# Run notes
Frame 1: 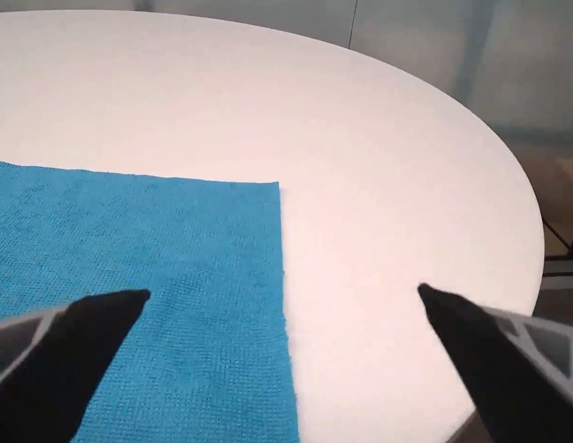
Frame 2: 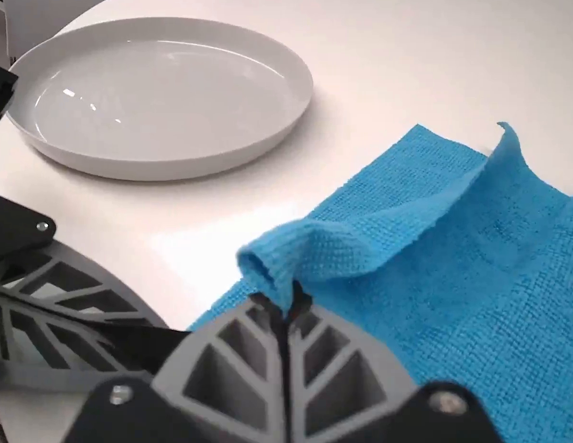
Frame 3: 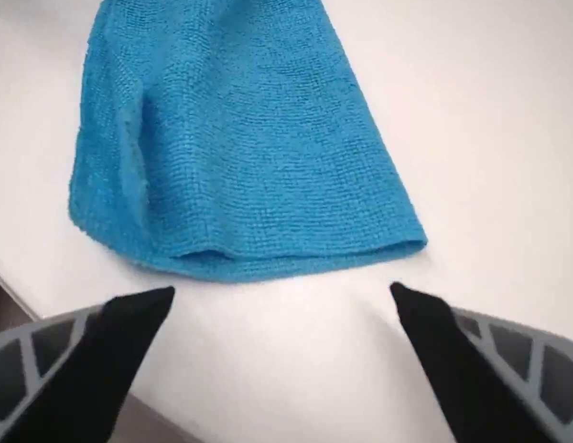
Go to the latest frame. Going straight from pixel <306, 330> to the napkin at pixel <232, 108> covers 9.6 centimetres.
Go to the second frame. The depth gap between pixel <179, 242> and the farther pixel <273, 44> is 11.5 centimetres.
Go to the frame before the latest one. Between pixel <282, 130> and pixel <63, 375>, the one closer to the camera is pixel <63, 375>.
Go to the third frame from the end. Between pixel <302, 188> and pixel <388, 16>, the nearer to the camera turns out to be pixel <302, 188>.
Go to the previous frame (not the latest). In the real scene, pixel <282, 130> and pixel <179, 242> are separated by 8.5 centimetres, point to point.
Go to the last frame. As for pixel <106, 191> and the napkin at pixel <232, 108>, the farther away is the napkin at pixel <232, 108>.
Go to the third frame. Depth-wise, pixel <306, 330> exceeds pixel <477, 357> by 6.3 centimetres.
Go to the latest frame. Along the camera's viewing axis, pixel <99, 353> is 9.3 centimetres out.
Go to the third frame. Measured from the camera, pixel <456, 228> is 19.1 centimetres away.
